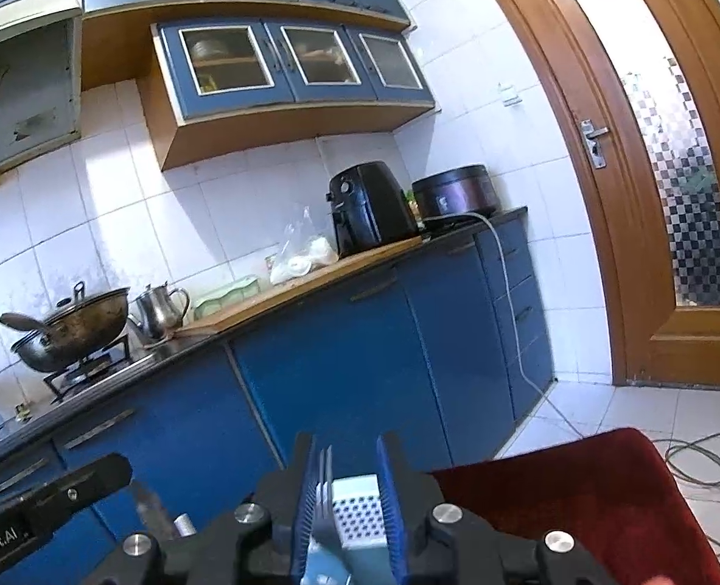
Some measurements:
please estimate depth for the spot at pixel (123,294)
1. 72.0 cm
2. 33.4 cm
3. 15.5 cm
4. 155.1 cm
1. 72.0 cm
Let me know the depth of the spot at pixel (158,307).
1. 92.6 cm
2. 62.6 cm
1. 92.6 cm
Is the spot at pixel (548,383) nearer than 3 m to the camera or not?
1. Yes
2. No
1. Yes
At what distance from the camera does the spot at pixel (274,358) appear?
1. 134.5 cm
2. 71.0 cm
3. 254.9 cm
2. 71.0 cm
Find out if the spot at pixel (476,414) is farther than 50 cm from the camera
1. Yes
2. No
1. Yes
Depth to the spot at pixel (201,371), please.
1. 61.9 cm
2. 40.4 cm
1. 61.9 cm
